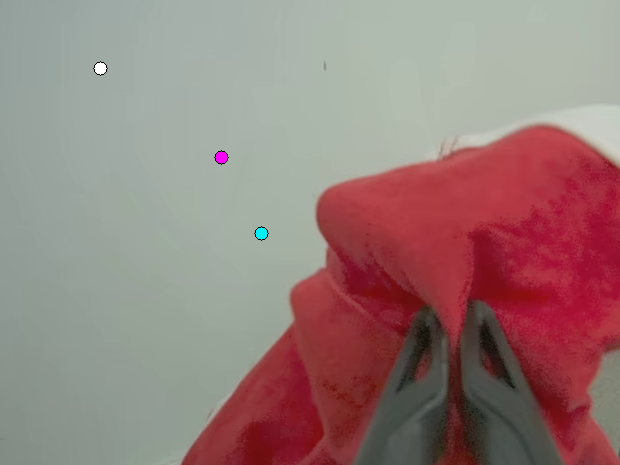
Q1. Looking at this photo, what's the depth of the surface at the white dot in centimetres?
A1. 49.4 centimeters

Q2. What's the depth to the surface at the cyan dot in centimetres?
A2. 63.5 centimeters

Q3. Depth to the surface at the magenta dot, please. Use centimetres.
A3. 57.5 centimeters

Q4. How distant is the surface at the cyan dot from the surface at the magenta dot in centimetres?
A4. 10.6 centimeters

